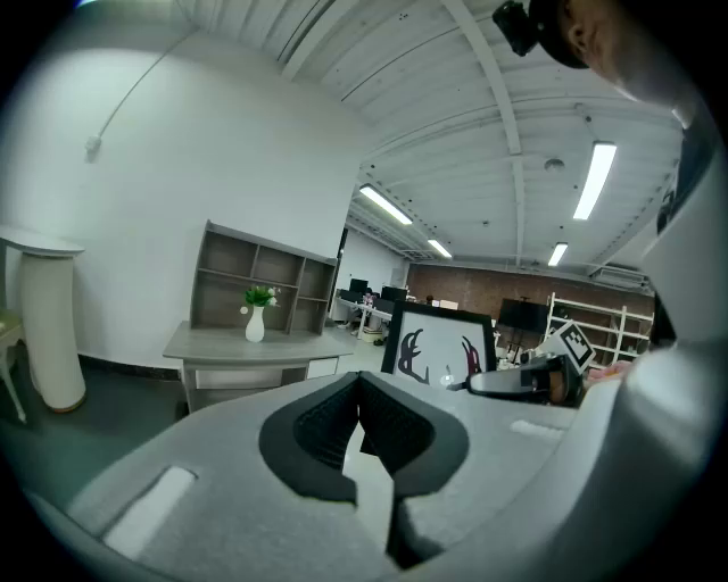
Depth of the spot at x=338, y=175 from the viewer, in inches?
I'd estimate 52.3 in.
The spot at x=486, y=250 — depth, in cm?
416.1 cm, roughly.
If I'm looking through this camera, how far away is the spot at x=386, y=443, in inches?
Close to 3.0 in.
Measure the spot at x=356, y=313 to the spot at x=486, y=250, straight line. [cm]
Just about 403.9 cm.
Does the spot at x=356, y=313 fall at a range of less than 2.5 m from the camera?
No
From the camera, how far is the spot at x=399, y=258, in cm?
The depth is 528.7 cm.
